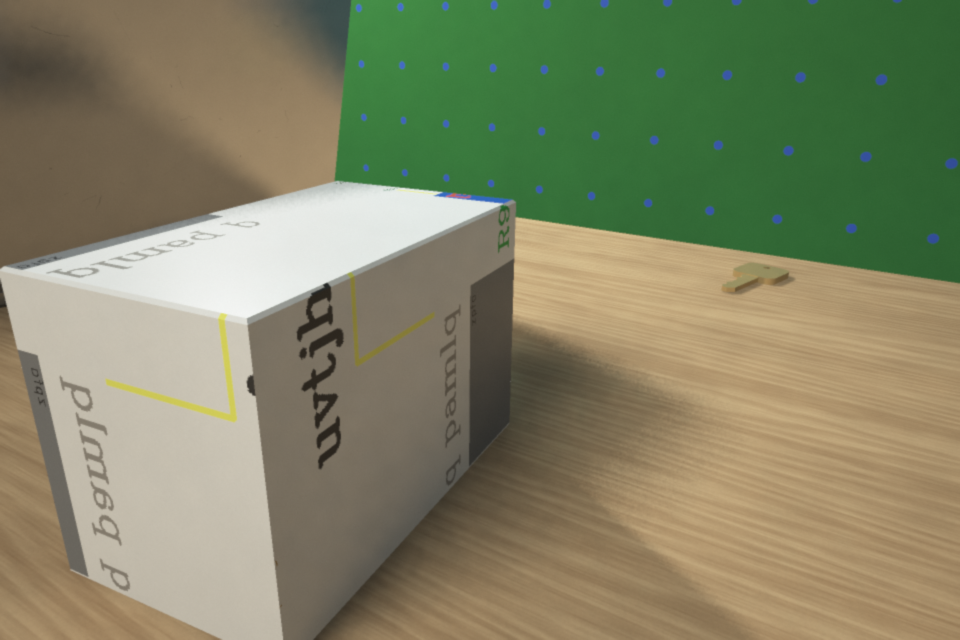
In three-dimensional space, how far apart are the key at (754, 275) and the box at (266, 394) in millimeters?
322 mm or so.
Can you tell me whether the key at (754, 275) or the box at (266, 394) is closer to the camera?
That would be the box.
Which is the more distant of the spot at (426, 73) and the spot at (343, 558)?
The more distant is the spot at (426, 73).
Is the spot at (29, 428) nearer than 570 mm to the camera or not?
Yep
